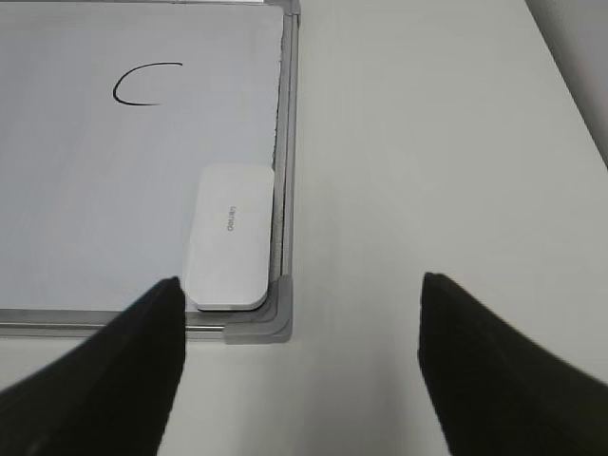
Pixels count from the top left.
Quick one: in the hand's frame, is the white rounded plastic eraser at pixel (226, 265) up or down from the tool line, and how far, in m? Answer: Down 0.105 m
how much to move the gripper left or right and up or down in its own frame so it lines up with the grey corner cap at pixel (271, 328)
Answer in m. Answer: Left 0.019 m and down 0.136 m
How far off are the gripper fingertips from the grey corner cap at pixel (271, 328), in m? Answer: 0.213 m
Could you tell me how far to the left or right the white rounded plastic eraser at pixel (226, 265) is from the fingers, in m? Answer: Left 0.052 m
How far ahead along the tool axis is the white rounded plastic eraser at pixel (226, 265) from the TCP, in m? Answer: 0.196 m
